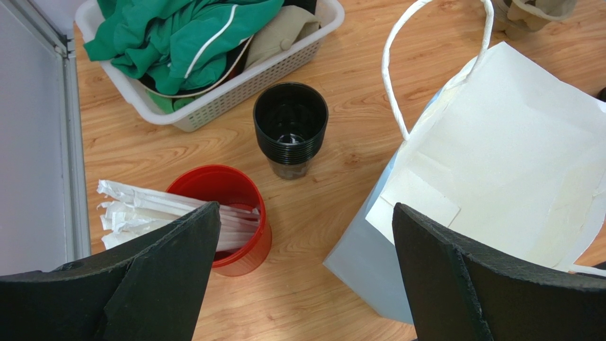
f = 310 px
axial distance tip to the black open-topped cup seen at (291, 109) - 249 millimeters.
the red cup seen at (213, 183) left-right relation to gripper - Left.
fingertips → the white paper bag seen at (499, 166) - 307 millimeters.
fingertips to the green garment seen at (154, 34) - 371 millimeters.
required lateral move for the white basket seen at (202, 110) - Left.
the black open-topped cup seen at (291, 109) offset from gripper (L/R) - Left 23 millimeters.
